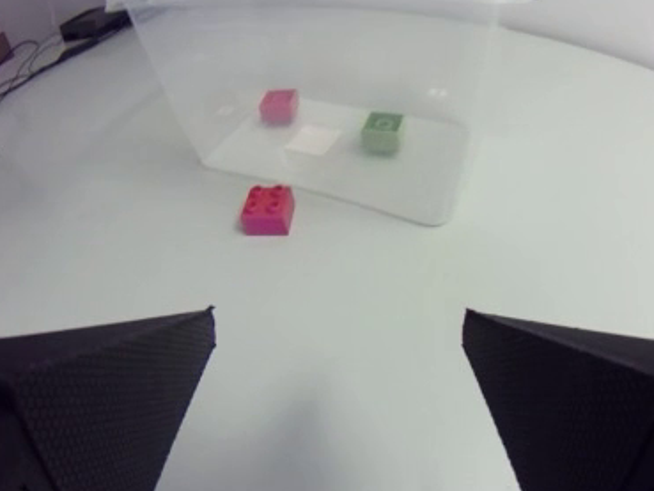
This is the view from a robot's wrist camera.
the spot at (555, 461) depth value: 66 millimeters
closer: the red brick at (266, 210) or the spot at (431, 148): The spot at (431, 148)
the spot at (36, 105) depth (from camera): 575 millimeters
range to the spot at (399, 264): 260 millimeters
